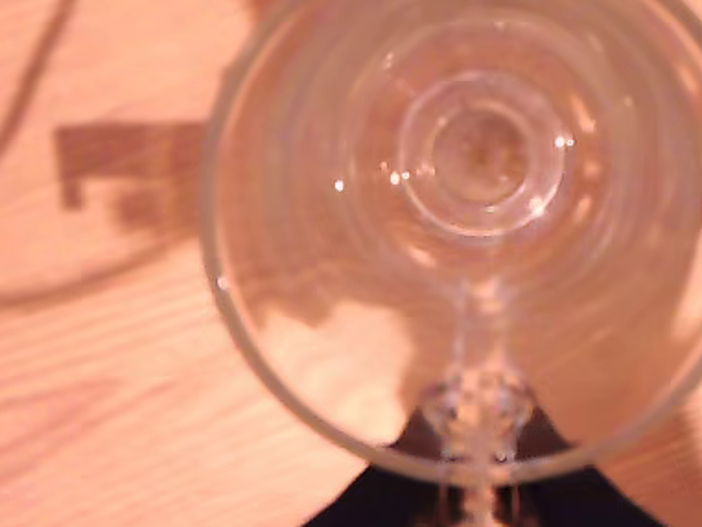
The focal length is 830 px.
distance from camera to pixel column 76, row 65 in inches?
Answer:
8.5 inches
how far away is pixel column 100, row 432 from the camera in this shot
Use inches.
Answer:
9.2 inches
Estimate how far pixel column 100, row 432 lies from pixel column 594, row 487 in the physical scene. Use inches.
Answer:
6.6 inches
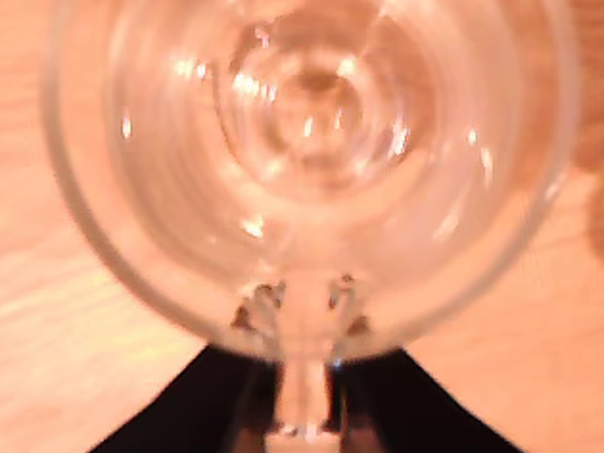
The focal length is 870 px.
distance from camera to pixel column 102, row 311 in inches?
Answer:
9.0 inches
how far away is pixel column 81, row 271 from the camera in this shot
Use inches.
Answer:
9.0 inches
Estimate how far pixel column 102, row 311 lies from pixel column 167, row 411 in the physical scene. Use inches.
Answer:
5.4 inches
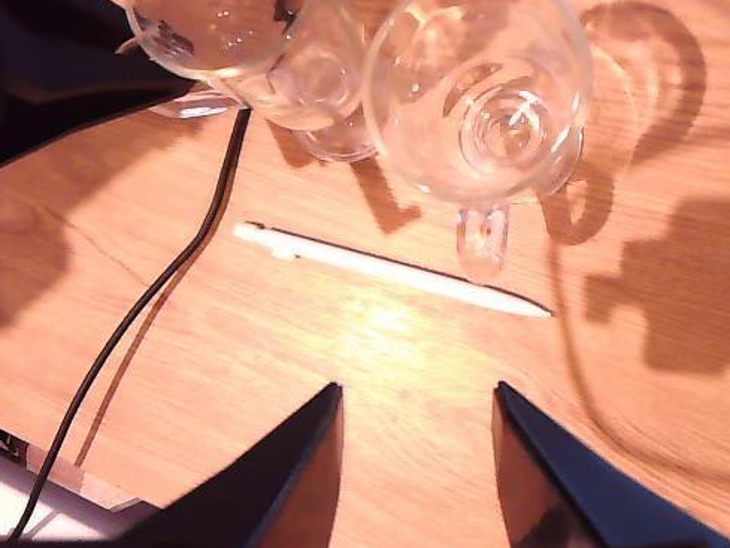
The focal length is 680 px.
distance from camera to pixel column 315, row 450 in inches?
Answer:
4.1 inches
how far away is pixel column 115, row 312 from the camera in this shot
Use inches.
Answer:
13.9 inches
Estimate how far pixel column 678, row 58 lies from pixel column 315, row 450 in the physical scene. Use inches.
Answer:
9.4 inches
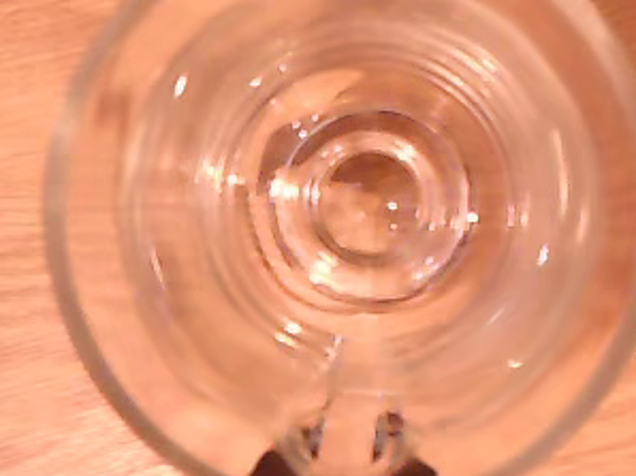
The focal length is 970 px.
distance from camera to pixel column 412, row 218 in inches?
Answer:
5.8 inches
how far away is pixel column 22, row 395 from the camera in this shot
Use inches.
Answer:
8.7 inches
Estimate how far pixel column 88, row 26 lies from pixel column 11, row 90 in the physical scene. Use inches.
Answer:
0.9 inches
